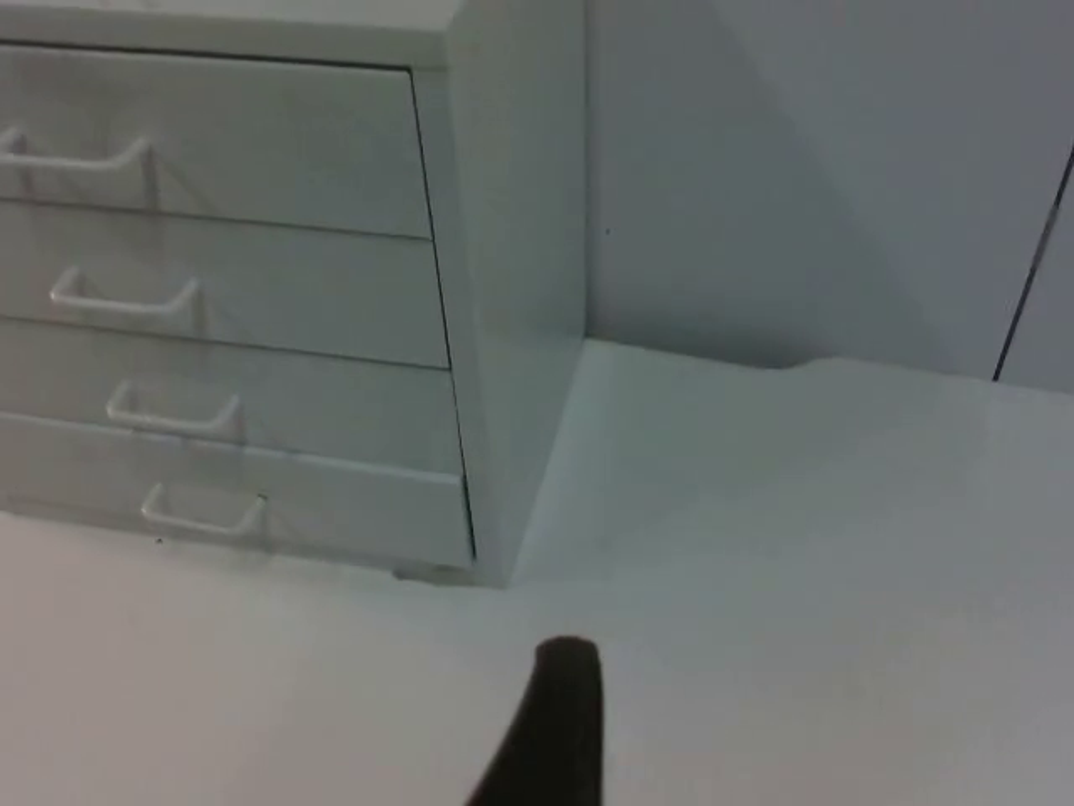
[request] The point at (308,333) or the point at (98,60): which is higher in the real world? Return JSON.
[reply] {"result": "point at (98,60)"}
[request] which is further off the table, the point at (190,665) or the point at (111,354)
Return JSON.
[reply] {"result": "point at (111,354)"}
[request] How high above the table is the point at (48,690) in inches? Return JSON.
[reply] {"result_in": 0.0}
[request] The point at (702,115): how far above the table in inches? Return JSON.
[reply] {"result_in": 7.3}
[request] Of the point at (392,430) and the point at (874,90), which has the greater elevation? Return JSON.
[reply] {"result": "point at (874,90)"}
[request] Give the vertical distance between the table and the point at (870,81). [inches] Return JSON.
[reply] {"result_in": 8.5}
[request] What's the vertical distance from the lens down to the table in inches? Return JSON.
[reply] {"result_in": 19.7}
